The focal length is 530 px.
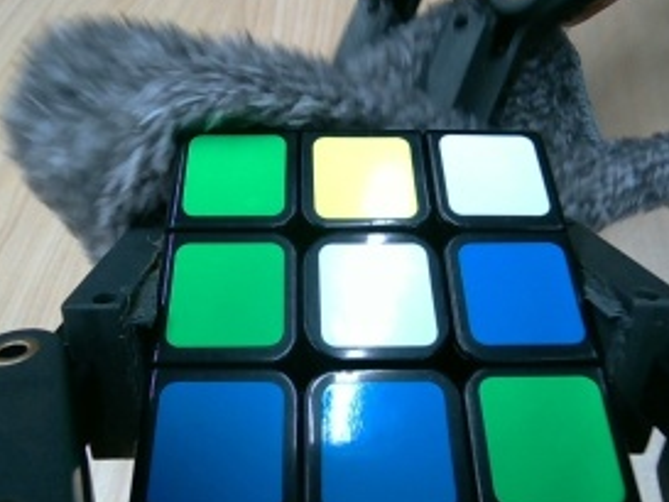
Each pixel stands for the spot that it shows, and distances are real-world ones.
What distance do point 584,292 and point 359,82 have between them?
60mm

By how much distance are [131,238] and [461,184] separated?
2.19 inches

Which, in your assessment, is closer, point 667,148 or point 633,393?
point 633,393

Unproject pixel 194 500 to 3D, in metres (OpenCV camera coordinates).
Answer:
(-0.017, 0.030, 0.062)

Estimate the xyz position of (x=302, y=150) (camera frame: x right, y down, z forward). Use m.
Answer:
(-0.005, -0.017, 0.090)

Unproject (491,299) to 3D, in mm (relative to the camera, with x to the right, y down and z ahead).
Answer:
(23, 7, 77)

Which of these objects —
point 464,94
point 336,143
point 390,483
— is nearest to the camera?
point 390,483

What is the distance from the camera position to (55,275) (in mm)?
250

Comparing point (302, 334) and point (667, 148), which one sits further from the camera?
point (667, 148)

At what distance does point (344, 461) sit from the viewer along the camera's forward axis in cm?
6.4

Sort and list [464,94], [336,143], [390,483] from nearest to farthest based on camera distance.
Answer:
[390,483] → [336,143] → [464,94]

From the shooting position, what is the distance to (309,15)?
0.334m

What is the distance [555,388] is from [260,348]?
3.9 cm

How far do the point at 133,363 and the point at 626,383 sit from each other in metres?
0.067

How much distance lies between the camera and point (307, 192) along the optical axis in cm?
8.6

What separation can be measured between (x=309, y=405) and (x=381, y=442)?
0.010 meters

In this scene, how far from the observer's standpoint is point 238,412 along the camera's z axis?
0.222ft

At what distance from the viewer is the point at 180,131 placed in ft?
0.318

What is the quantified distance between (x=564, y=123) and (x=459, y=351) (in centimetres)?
8.4

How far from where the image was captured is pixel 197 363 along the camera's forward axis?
0.071m

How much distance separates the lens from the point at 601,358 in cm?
7.3

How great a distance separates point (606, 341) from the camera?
7.4 cm
